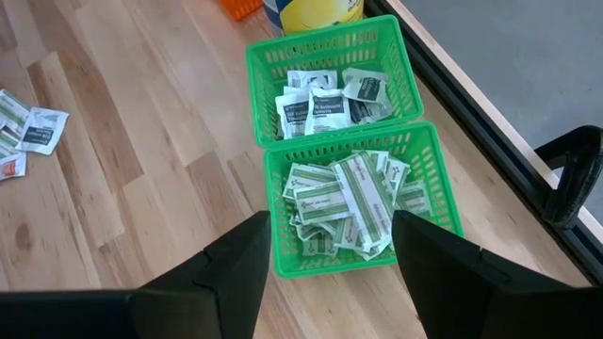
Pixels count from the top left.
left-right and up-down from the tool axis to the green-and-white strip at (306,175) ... Left by 0.4 in; down by 2.0 in.
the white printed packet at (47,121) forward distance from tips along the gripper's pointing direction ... 10.8 in.
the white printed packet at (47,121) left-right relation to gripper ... Left.
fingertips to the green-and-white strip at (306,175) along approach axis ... 6.6 in.
